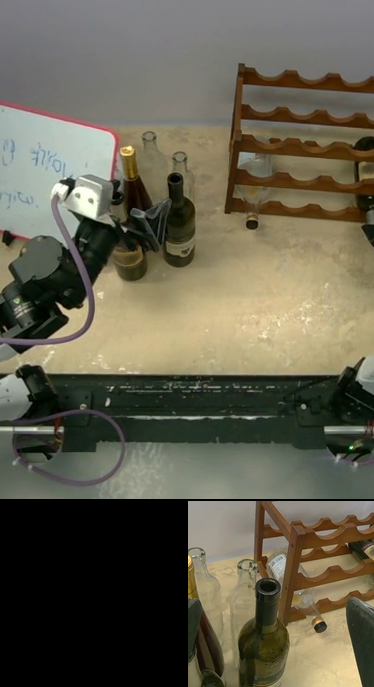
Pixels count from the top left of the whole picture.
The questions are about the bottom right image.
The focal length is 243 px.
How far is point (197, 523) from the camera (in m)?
0.65
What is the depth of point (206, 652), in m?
0.33
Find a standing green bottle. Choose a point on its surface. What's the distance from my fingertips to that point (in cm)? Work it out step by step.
Where the fingertips would meet: pixel (272, 603), depth ≈ 14.8 cm
Standing green bottle: pixel (265, 645), depth ≈ 31.9 cm
Forward = object depth − fingertip depth = 31.9 − 14.8 = 17.1 cm
Right of the fingertips ≈ -1.8 cm
Down from the fingertips ≈ 8.5 cm
Distance = √(forward² + right² + down²) = √(17.1² + (-1.8)² + 8.5²) = 19.2 cm
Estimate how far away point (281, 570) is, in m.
0.63
